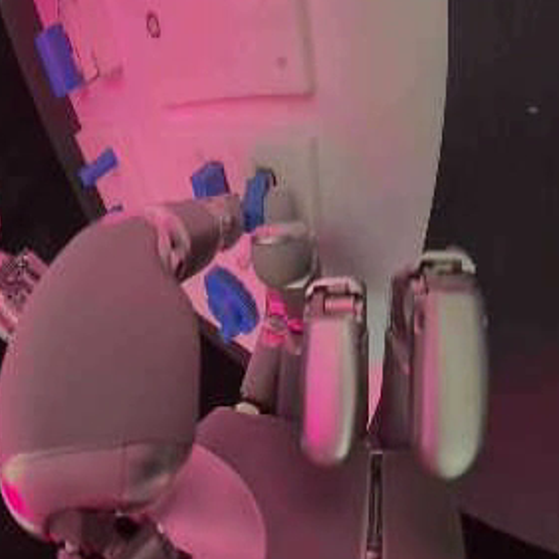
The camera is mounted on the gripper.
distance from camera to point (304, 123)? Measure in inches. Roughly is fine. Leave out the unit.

4

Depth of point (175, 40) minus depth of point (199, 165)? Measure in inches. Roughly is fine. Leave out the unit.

-2

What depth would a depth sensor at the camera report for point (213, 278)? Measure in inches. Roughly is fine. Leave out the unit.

9

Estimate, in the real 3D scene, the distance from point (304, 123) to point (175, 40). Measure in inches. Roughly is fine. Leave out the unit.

3

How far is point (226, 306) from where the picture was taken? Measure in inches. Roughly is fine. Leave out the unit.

9

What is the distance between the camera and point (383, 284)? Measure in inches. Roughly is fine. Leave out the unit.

5

